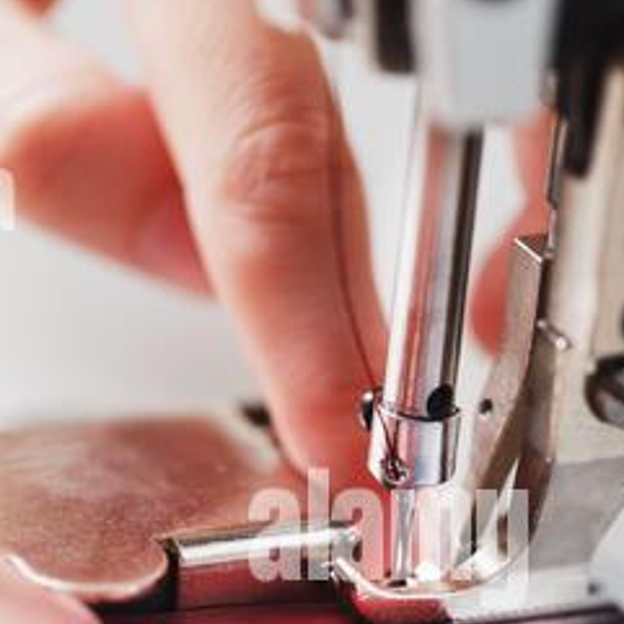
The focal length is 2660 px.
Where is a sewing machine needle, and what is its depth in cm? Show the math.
Pixel: (405, 534)
Edge pixels: (400, 581), (407, 490)
Apparent size = sqrt((407 - 400)**2 + (581 - 490)**2) = 91 px
Real size ~ 1.1 cm
Depth = focal length * real size / apparent size = 2660 * 1.1 / 91 = 32.2 cm
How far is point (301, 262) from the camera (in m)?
0.359
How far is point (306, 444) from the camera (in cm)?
35.8
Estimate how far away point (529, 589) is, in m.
0.341
